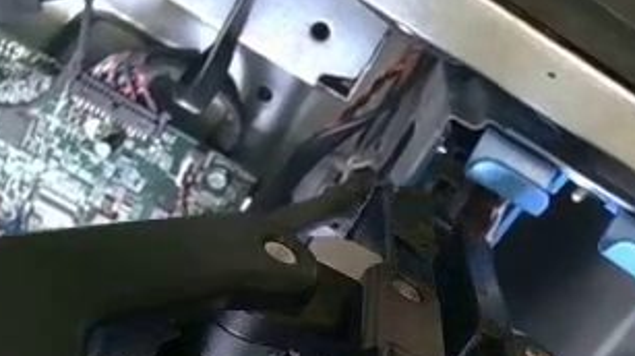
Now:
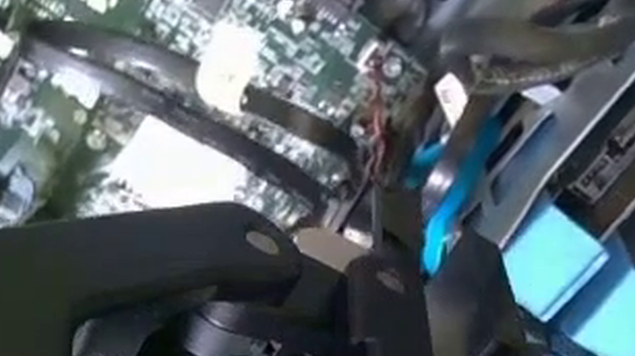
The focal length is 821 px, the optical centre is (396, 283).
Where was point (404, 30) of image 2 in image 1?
[223, 138]
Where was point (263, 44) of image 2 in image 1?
[78, 166]
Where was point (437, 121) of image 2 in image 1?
hidden
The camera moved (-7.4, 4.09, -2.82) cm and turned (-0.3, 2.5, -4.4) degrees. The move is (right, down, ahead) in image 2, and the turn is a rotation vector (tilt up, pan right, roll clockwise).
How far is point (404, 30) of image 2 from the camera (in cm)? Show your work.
Match in image 1: (223, 138)
Lens distortion: small
With the camera's turn undone = (223, 138) rotated by (0.3, -2.5, 4.4) degrees = (197, 118)
Disparity in x = 197 - 404 = -207 px
Pixels from centre = 197 - 396 = -199 px
Depth = (focal length * move right - pixels from centre * move ahead) / disparity = (821 * (-7.4) - (-199) * (-2.82)) / (-207) = (-6075.4 - 561.18) / (-207) = -6636.58 / (-207) = 32.1 cm
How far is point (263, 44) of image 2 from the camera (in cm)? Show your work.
Match in image 1: (78, 166)
Lens distortion: small
With the camera's turn undone = (78, 166) rotated by (0.3, -2.5, 4.4) degrees = (46, 134)
Disparity in x = 46 - 263 = -217 px
Pixels from centre = 46 - 396 = -350 px
Depth = (focal length * move right - pixels from centre * move ahead) / disparity = (821 * (-7.4) - (-350) * (-2.82)) / (-217) = (-6075.4 - 987) / (-217) = -7062.4 / (-217) = 32.5 cm
